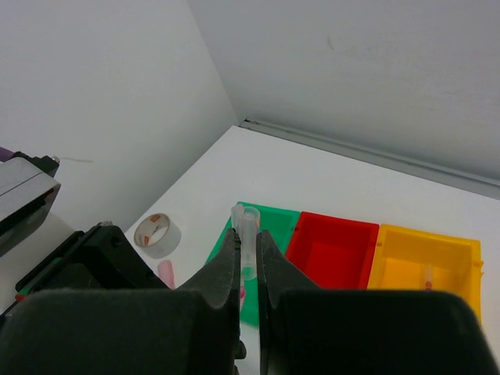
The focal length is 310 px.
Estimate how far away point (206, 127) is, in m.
0.905
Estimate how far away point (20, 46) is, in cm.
54.1
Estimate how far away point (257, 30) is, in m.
0.664
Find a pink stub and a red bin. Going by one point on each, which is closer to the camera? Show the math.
Pink stub: at (166, 272), depth ≈ 59.3 cm
Red bin: at (333, 249), depth ≈ 50.9 cm
Comparison: 50.9 < 59.3
Closer: red bin
